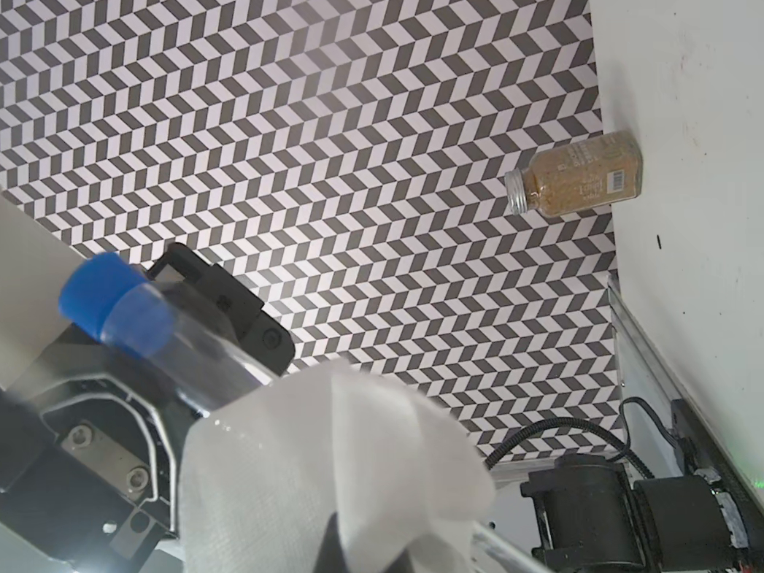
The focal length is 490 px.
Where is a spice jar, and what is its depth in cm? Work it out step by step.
Location: (575, 174)
Opposite edges: (567, 144), (581, 211)
Size in the image = √((581 − 567)² + (211 − 144)²) = 68 px
Actual size ≈ 6.0 cm
Depth = focal length × actual size ÷ size in the image = 490 × 6.0 ÷ 68 = 43.2 cm
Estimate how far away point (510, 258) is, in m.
0.667
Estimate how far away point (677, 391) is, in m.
0.471
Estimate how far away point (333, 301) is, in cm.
74.0
